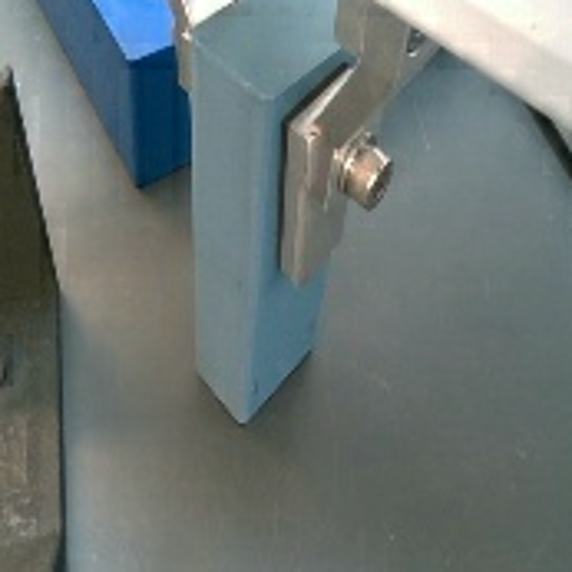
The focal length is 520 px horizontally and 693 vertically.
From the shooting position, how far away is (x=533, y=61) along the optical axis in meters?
0.067

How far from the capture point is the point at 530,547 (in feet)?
0.591

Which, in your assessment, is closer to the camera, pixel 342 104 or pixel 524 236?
pixel 342 104

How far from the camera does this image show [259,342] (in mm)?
163

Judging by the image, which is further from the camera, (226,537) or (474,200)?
(474,200)

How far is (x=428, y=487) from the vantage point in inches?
7.22

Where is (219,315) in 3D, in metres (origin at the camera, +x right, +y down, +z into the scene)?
(-0.021, 0.007, 0.164)

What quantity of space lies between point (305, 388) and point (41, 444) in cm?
9.3

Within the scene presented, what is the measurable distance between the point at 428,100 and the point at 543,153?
2.49 inches

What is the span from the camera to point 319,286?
181 mm

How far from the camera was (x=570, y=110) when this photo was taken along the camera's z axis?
0.067 metres

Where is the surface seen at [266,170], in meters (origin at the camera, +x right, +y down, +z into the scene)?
(-0.005, -0.021, 0.123)

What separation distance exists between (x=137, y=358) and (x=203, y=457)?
0.038 metres

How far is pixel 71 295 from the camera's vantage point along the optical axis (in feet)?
0.638

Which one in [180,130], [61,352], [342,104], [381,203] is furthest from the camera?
[381,203]

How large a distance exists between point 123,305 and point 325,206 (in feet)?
0.329

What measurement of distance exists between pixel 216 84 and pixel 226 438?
0.096m

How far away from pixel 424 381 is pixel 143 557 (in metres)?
0.115

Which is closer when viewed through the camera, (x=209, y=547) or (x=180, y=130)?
(x=209, y=547)

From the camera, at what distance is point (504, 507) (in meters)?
0.185

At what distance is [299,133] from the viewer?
0.116 m

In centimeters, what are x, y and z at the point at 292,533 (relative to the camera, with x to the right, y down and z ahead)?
(0.2, 6.1, 16.7)

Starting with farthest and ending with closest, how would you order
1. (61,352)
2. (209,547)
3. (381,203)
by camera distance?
(381,203)
(61,352)
(209,547)
